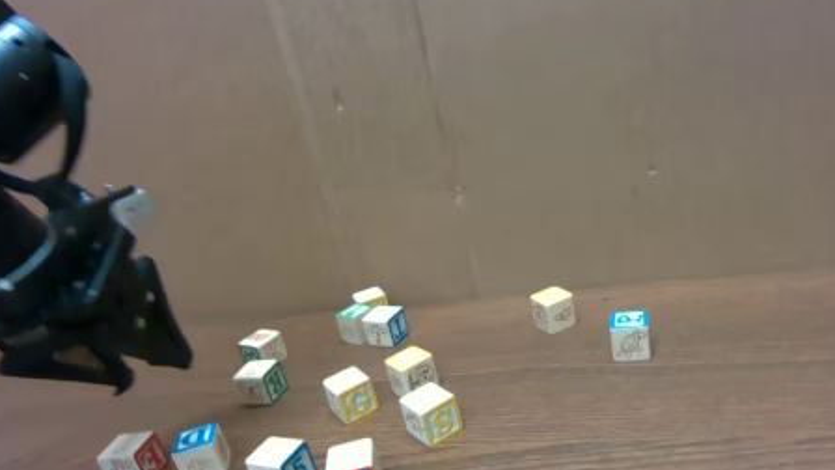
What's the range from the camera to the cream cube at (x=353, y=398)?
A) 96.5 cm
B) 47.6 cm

B) 47.6 cm

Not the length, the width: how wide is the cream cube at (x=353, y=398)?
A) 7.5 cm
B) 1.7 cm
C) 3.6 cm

C) 3.6 cm

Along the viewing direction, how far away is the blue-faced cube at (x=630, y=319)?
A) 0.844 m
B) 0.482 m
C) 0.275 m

B) 0.482 m

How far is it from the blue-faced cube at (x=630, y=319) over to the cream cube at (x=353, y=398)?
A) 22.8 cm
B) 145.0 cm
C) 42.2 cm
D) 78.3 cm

A) 22.8 cm

